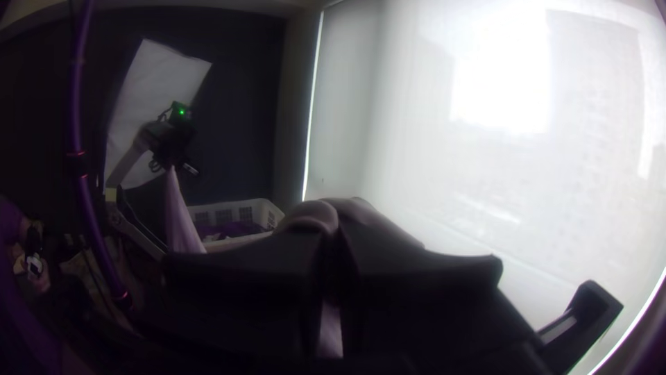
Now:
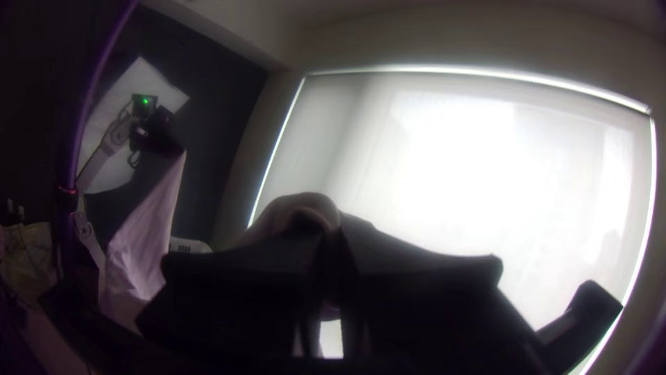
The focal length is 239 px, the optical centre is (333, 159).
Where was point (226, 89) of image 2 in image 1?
[249, 48]
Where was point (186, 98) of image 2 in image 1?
[208, 64]
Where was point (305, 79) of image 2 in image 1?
[324, 13]
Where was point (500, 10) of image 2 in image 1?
out of view
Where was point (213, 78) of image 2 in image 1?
[232, 41]
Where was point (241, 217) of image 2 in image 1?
[296, 164]
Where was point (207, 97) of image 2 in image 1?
[232, 61]
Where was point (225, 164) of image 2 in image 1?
[269, 118]
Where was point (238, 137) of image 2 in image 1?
[275, 88]
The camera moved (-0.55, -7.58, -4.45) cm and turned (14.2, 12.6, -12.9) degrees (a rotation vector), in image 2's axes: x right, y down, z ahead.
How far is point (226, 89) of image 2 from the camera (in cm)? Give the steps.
Match in image 1: (249, 48)
Lens distortion: too large to triangulate
Depth ≈ 171.6 cm
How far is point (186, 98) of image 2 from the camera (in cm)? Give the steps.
Match in image 1: (208, 64)
Lens distortion: too large to triangulate
Depth ≈ 105.8 cm
